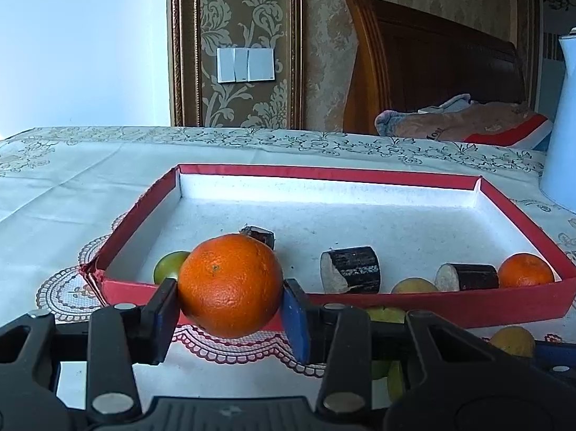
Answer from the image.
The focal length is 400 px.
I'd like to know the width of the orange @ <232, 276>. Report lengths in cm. about 4.0 cm
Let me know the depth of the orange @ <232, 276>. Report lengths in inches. about 5.5 in
